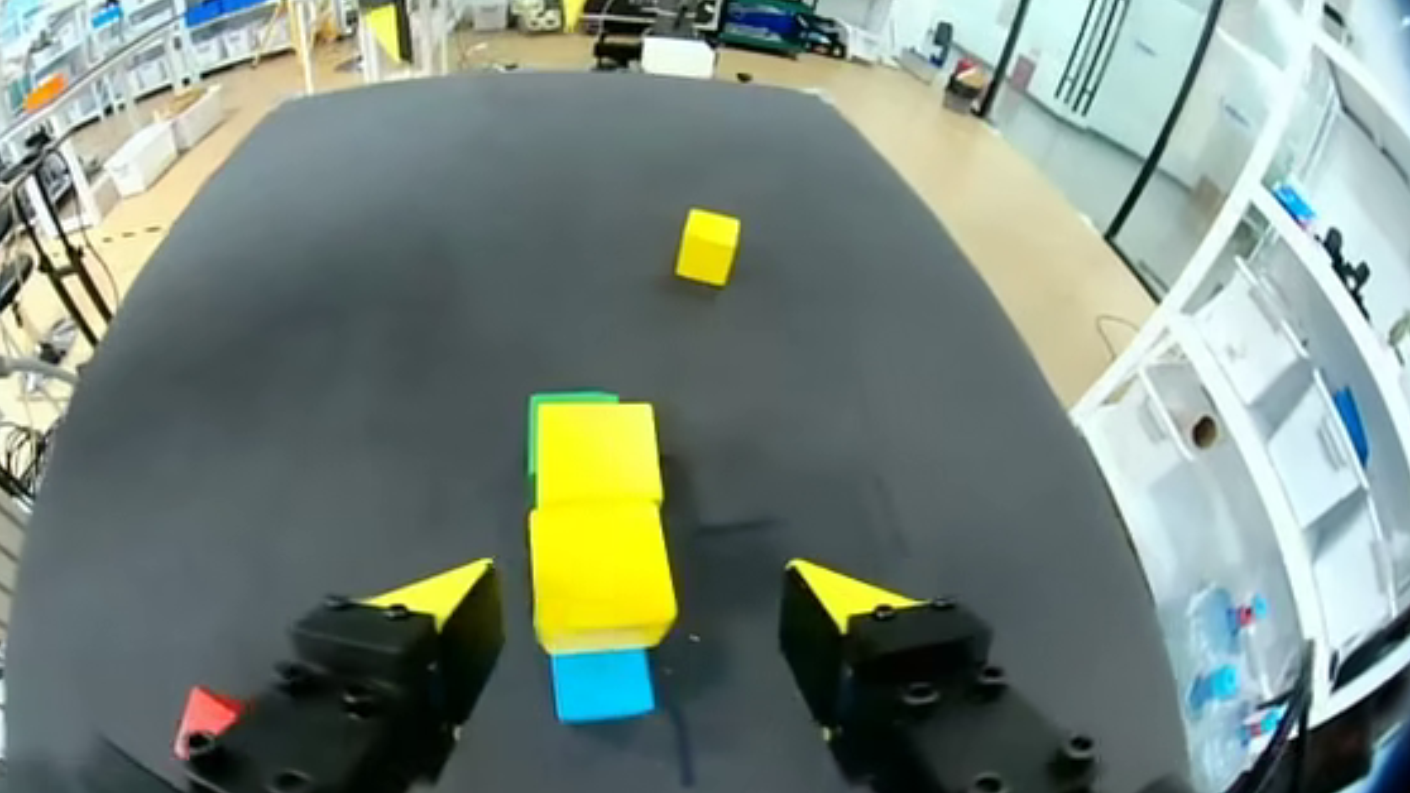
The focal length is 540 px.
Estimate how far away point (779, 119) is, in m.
0.51
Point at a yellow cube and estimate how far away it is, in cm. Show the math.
Location: (708, 246)
Endpoints: (700, 282), (717, 213)
Span in the image = √((717 − 700)² + (282 − 213)²) = 71 px
Actual span ≈ 4.3 cm
Distance from the camera = focal length × actual span / span in the image = 540 × 4.3 / 71 = 32.7 cm
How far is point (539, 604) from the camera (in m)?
0.10
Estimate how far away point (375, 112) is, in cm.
43.1
